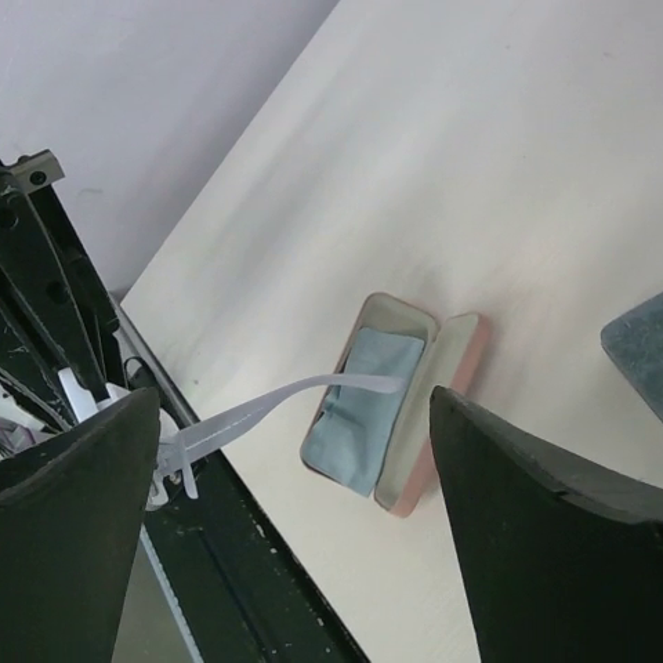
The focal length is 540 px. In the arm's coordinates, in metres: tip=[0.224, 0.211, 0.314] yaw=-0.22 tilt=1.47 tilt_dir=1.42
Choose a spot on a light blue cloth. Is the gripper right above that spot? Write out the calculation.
Light blue cloth: pixel (344, 445)
Where the gripper would land: (562, 554)
Offset right in the image ~ -0.139 m
Offset up in the image ~ 0.096 m
Image right, in the arm's axes = (cos(yaw), sin(yaw)) = (cos(-0.22), sin(-0.22)) = (0.976, -0.218)
Image up, in the arm's axes = (-sin(yaw), cos(yaw)) = (0.218, 0.976)
Move = offset right * image right + offset up * image up = -0.139 * (0.976, -0.218) + 0.096 * (0.218, 0.976) = (-0.115, 0.124) m
New position = tip + move = (0.224, 0.211) + (-0.115, 0.124) = (0.109, 0.335) m
Distance to move = sqrt((-0.115)**2 + 0.124**2) = 0.169 m
Lined up (within 0.02 m)? 0.169 >= 0.02, so no
